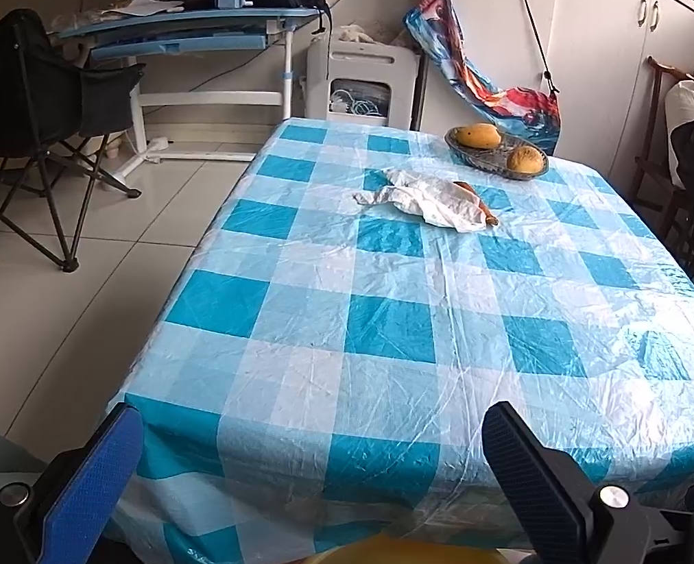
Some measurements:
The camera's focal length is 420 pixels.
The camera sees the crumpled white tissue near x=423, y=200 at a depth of fifteen inches.
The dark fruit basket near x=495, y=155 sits twenty-one inches from the camera.
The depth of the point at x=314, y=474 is eight inches.
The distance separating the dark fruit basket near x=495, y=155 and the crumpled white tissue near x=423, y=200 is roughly eight inches.
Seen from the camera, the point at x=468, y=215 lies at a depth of fifteen inches.
